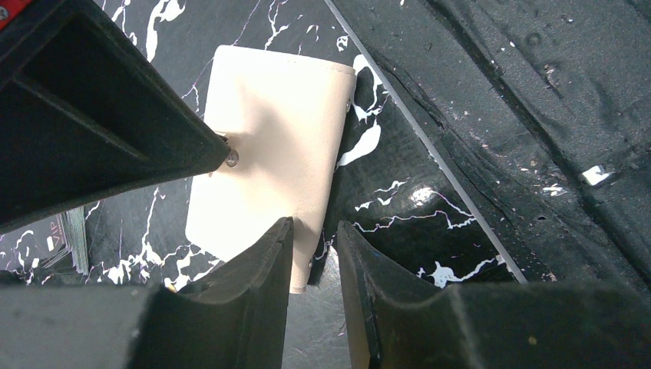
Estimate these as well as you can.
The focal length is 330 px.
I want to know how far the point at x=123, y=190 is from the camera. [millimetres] 113 mm.
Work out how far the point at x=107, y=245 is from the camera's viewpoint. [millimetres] 257 mm.
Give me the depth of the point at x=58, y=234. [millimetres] 260 mm.
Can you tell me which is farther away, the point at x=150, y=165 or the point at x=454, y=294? The point at x=150, y=165.
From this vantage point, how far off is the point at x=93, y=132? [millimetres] 97 mm.
